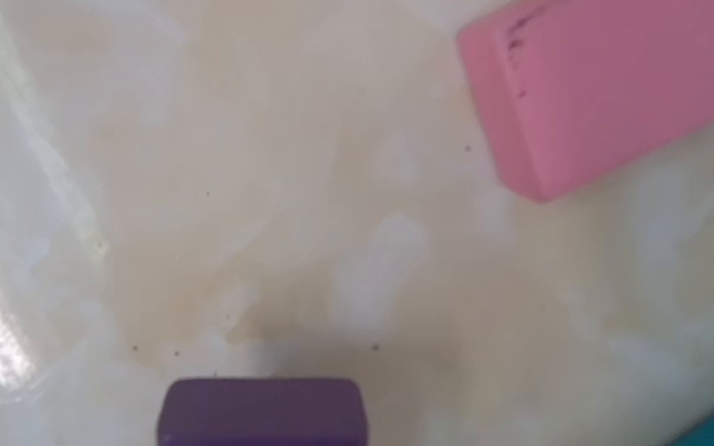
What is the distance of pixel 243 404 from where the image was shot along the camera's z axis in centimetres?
8.0

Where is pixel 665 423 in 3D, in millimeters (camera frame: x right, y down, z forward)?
(69, 43, 135)

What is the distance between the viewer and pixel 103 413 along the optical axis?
0.105 metres

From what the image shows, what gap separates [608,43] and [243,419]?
0.078 meters

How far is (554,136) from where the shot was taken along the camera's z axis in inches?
3.85

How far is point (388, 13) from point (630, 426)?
100 mm

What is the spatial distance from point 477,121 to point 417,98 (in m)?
0.012

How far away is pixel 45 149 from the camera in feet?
0.308

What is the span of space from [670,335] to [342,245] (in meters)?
0.075

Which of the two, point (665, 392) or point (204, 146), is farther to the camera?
point (665, 392)

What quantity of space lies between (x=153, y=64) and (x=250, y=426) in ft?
0.195

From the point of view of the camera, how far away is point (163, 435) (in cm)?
7.2

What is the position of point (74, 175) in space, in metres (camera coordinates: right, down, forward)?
(-0.051, -0.008, 0.096)

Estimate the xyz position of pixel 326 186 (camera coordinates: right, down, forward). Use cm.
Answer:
(-0.7, -0.6, 10.6)

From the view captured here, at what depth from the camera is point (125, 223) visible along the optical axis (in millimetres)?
99

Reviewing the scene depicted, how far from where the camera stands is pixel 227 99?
10.0 centimetres

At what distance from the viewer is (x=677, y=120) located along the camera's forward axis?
10.3 cm

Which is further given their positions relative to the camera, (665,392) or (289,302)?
(665,392)

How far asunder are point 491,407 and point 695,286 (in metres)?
0.049

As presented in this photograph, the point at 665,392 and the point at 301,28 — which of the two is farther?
the point at 665,392

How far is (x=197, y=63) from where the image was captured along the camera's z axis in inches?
3.83
